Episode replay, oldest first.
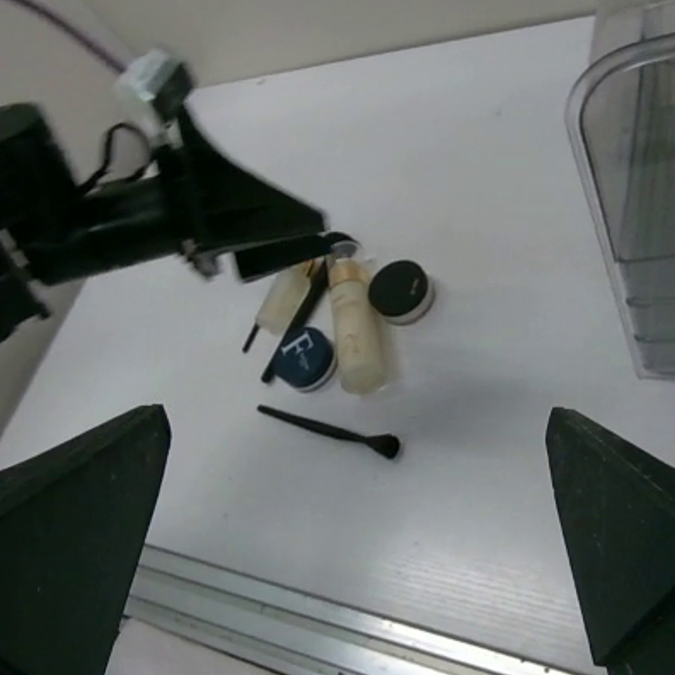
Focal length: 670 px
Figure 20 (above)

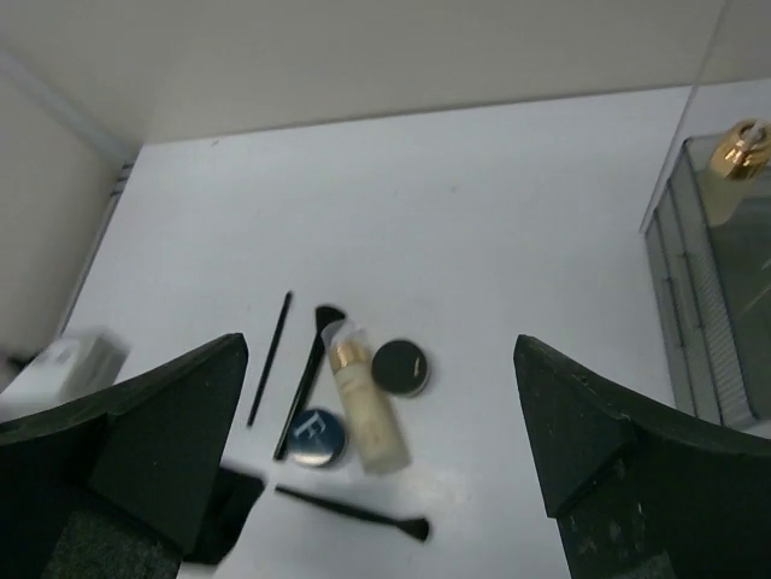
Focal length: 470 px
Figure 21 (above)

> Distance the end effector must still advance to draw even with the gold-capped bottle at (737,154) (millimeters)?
That'd be 218 millimeters.
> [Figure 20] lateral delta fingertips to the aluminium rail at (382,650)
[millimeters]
8 millimeters right to line up with the aluminium rail at (382,650).
